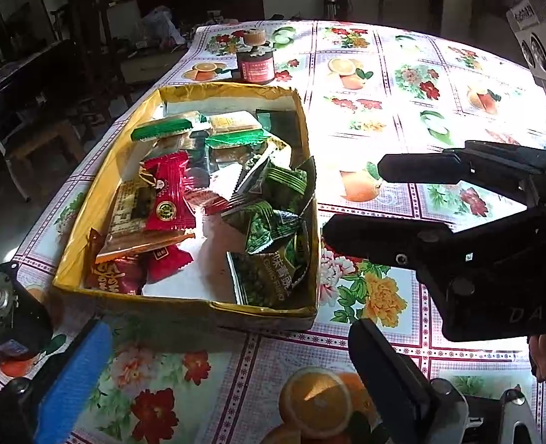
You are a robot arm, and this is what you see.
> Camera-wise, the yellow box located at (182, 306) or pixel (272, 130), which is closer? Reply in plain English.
Comparing how far the yellow box located at (182, 306) and pixel (272, 130) are from the camera, the nearer is the yellow box located at (182, 306).
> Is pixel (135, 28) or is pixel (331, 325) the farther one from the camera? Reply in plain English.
Comparing pixel (135, 28) with pixel (331, 325), the object at greater depth is pixel (135, 28).
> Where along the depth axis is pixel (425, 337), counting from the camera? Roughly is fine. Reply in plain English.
Measured from the camera, pixel (425, 337) is 7 inches away.
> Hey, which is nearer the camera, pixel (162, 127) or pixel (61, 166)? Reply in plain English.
Looking at pixel (162, 127) and pixel (61, 166), what sits nearer the lens is pixel (162, 127).
